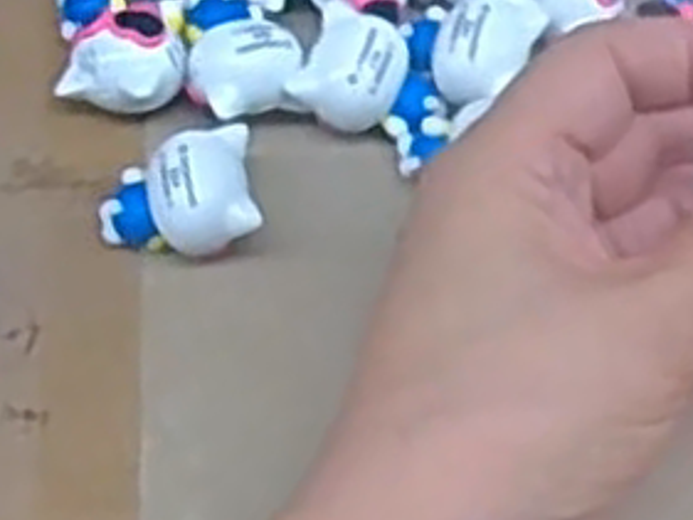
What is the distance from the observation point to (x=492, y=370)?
0.278 meters

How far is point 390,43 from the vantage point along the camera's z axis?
0.359 metres

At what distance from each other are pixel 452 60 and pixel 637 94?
0.057 m

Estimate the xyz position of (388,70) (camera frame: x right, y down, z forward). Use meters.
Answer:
(0.009, -0.041, 0.359)

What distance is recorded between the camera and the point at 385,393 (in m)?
0.281

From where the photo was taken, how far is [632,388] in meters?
0.277

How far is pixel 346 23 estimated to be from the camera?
14.31 inches

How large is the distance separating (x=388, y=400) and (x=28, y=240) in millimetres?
113

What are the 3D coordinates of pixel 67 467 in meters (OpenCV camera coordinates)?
(-0.056, 0.041, 0.339)

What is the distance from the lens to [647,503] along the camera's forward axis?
0.333 metres

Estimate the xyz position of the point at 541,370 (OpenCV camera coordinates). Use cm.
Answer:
(3.2, 1.8, 27.7)

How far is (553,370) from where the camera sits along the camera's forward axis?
27.6 cm

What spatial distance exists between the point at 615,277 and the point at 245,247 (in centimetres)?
9.8

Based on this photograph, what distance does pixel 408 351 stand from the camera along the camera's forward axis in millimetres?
284

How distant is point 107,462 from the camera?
339mm

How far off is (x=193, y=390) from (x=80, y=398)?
23 millimetres

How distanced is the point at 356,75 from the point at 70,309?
7.8 cm
